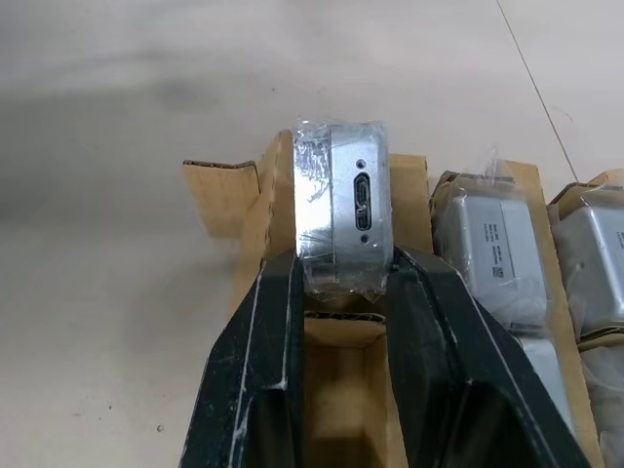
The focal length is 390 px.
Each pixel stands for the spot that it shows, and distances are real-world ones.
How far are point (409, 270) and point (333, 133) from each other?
3.6cm

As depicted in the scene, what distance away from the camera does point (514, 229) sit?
122 millimetres

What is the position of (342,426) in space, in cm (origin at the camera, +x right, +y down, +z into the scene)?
(1.1, 6.3, 12.4)

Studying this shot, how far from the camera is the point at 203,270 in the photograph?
0.527 feet

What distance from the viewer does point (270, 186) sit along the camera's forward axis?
13.1 cm

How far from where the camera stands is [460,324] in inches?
2.47

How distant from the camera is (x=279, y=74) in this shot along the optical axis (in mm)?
208

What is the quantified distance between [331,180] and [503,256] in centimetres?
6.4

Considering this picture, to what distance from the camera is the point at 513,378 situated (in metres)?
0.057

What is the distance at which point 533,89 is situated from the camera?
0.213 m

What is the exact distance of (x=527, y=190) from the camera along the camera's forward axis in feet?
0.475

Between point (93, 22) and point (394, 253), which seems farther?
point (93, 22)

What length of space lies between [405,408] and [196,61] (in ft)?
0.665

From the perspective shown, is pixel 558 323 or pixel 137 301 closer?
pixel 558 323

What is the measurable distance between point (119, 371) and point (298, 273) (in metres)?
0.099

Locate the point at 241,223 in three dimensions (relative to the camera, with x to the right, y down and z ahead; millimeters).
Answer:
(-26, -4, 154)

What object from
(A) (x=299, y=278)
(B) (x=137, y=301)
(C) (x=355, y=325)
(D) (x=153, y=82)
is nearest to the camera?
(A) (x=299, y=278)

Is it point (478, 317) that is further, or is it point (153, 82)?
point (153, 82)

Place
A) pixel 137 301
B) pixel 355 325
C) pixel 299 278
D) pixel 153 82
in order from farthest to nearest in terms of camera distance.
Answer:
pixel 153 82, pixel 137 301, pixel 355 325, pixel 299 278

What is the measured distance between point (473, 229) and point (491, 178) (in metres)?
0.022

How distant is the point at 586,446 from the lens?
9.9 cm

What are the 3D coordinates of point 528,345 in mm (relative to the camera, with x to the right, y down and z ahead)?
(63, 32, 108)
